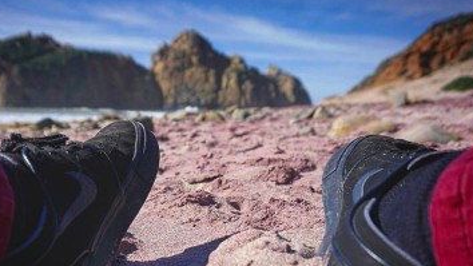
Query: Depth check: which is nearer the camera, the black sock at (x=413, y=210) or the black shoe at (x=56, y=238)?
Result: The black sock.
